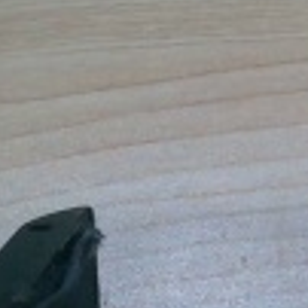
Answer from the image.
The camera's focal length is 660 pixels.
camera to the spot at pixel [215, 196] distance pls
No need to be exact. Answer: 5in
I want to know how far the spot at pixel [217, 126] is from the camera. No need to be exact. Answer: 5in
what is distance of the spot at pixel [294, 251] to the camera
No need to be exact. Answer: 5in
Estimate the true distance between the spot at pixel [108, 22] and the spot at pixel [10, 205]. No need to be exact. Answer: 2in
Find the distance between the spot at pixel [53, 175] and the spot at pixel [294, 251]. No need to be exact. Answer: 2in
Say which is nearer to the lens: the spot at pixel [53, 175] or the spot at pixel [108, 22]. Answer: the spot at pixel [53, 175]
